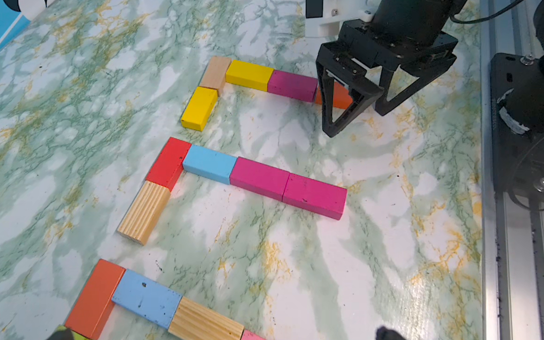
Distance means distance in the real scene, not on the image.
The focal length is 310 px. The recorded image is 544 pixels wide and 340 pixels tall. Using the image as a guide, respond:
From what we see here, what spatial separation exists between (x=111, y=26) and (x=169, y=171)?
1.061 feet

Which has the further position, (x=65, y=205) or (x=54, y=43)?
(x=54, y=43)

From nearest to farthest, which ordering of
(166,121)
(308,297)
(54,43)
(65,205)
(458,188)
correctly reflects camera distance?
(308,297) → (65,205) → (458,188) → (166,121) → (54,43)

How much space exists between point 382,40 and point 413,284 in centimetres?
20.6

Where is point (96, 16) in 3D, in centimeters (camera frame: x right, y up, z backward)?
(-31.2, 25.8, -50.9)

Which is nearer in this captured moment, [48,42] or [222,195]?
[222,195]

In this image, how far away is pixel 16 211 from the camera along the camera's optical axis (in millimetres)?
312

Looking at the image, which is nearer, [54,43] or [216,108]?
[216,108]

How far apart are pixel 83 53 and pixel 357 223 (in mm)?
461

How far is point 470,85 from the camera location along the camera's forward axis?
44.9 centimetres

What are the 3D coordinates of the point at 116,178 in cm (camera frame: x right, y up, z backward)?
(-18.5, -0.9, -34.3)

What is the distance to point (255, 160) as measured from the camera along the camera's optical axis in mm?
369

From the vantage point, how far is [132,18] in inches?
20.05

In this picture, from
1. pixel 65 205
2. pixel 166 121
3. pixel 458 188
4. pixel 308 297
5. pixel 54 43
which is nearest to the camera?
pixel 308 297

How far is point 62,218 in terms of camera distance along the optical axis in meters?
0.313

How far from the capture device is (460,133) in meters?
0.406

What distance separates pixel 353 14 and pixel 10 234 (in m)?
0.428

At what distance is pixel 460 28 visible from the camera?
51.1cm

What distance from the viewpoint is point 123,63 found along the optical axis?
44.8 centimetres

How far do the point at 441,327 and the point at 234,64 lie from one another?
353mm

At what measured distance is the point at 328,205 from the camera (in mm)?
328

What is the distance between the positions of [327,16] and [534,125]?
0.239m

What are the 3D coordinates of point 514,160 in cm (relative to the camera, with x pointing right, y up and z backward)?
(24.3, 0.9, -37.3)
